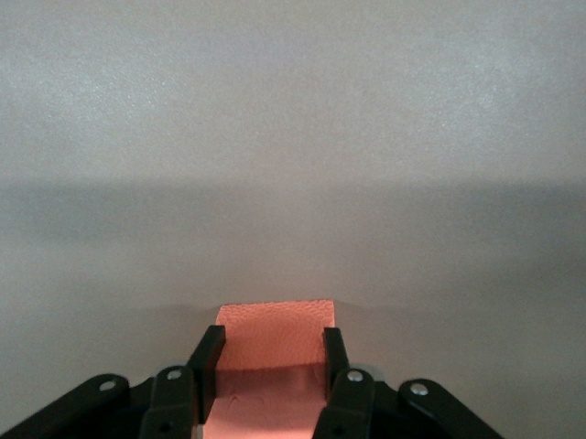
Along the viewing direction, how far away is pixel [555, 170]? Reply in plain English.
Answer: 6.7 inches or so.
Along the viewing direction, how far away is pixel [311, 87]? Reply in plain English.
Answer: 6.5 inches or so.
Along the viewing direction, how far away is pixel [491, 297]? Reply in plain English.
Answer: 7.3 inches or so.
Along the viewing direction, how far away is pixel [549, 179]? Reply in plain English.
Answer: 6.8 inches or so.
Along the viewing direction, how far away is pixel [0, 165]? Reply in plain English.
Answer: 6.9 inches or so.
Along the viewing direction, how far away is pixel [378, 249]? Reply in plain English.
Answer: 7.1 inches or so.
